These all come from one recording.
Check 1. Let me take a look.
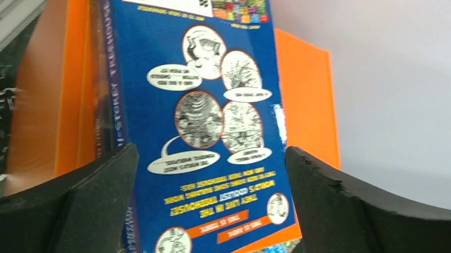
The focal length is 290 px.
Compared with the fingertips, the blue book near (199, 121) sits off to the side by 0.9 centimeters left.
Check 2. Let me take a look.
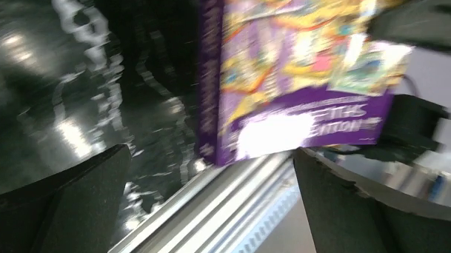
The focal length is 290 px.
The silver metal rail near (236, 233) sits 37.0 centimeters from the camera.
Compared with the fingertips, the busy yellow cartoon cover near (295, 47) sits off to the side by 4.9 centimeters right.
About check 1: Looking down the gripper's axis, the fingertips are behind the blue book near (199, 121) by 3.8 centimeters.
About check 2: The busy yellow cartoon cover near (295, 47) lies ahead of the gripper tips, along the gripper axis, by 6.0 centimeters.
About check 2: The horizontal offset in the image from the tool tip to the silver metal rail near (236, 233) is 2.9 centimeters right.
